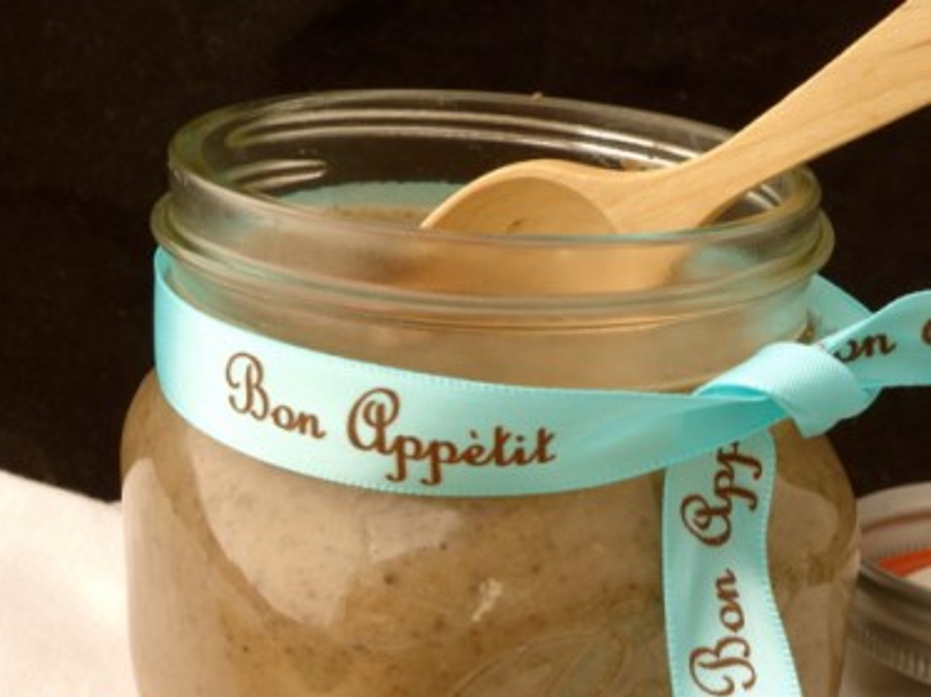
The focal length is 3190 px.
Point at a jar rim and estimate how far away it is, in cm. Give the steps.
Pixel: (290, 170)
Endpoints: (170, 170), (822, 215)
Apparent size = √((822 - 170)² + (215 - 170)²) = 654 px
True size ≈ 7.9 cm
Depth = focal length × true size / apparent size = 3190 × 7.9 / 654 = 38.5 cm
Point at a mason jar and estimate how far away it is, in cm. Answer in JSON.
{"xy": [451, 608], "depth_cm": 34.9}
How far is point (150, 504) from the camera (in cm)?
37.7
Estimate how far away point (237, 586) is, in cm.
36.1
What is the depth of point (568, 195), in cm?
36.5
